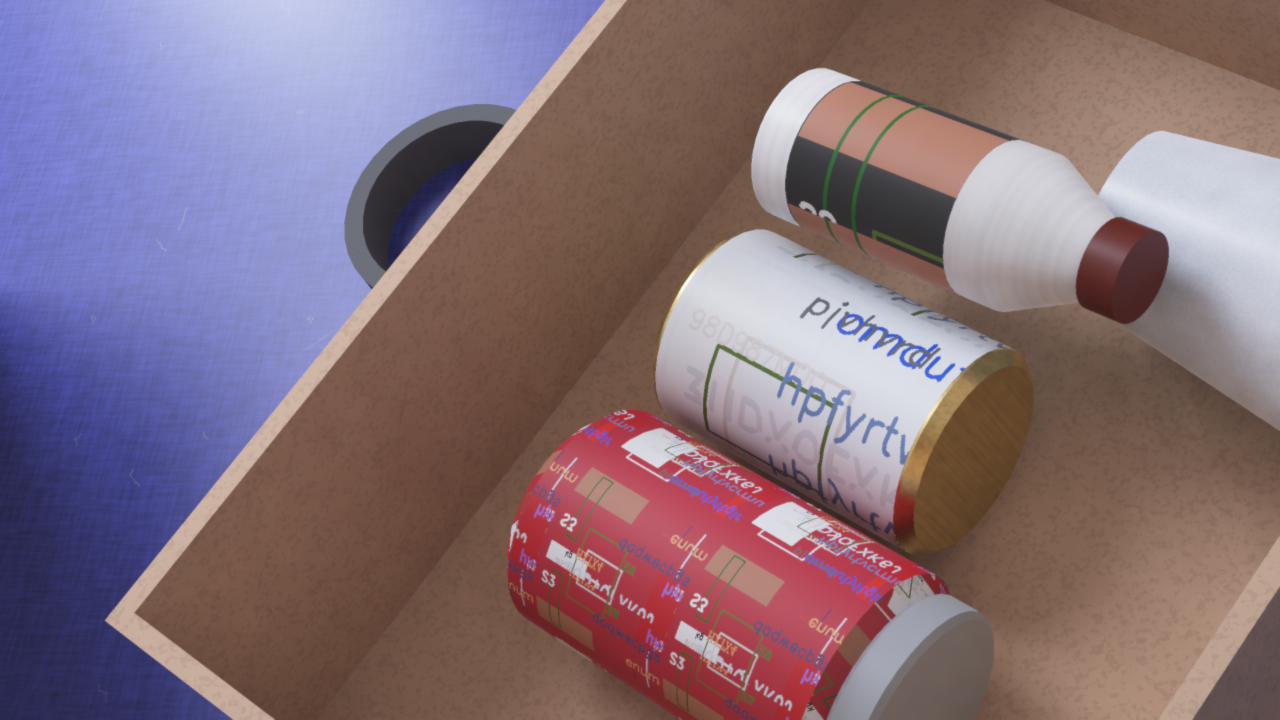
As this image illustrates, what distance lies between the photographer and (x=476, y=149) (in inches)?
34.82

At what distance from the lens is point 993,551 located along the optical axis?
727 mm

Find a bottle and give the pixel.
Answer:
[949, 201]

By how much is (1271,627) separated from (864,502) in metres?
0.152

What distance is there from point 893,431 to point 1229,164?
134 millimetres

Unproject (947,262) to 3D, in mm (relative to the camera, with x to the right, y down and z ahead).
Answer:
(95, -30, 678)

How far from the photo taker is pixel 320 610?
0.754m

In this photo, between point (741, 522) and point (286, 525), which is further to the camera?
point (286, 525)

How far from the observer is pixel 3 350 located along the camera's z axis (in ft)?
3.020

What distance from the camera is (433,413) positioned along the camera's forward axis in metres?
0.756

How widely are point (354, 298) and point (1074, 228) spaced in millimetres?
326

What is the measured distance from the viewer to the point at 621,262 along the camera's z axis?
804 millimetres

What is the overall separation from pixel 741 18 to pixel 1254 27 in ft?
0.592

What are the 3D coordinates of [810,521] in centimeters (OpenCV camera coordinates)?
(5.3, 5.0, 67.8)

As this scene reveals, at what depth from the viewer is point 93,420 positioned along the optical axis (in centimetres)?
88.5

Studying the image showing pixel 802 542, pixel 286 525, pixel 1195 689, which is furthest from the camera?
pixel 286 525

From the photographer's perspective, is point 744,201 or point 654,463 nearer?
point 654,463

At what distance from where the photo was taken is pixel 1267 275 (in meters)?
0.654
